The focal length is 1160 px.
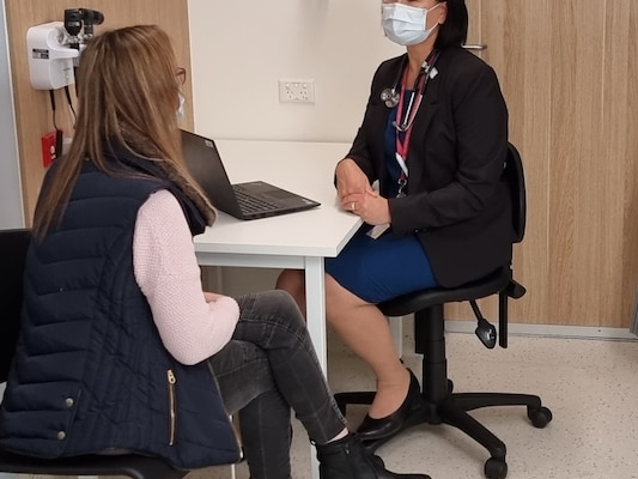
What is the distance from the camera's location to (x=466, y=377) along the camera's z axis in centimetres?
358

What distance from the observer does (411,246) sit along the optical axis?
289 centimetres

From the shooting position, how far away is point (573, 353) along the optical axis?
3743 mm

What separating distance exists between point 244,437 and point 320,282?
0.38m

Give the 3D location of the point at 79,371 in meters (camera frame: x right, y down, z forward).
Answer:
(-0.43, 0.24, 2.07)

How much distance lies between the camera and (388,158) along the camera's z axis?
3.04 metres

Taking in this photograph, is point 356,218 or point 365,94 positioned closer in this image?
point 356,218

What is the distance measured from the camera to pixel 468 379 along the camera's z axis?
3.57 m

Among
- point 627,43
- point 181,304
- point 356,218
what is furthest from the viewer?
point 627,43

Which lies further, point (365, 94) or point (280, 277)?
point (365, 94)

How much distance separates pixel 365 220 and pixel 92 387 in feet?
3.06

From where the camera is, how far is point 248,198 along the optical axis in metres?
2.90

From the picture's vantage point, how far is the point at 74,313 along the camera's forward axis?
6.81 ft

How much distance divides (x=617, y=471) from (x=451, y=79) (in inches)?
42.5

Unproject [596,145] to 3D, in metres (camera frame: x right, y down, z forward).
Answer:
(0.88, -0.30, 3.69)

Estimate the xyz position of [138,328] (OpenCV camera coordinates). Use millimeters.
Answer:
(-323, 159, 2080)

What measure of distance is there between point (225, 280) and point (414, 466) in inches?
45.5

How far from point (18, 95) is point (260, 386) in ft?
2.95

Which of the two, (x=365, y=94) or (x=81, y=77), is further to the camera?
(x=365, y=94)

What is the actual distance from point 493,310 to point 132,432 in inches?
82.4

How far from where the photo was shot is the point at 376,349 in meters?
2.97

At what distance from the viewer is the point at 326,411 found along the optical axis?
249cm

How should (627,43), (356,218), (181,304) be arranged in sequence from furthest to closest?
(627,43) → (356,218) → (181,304)
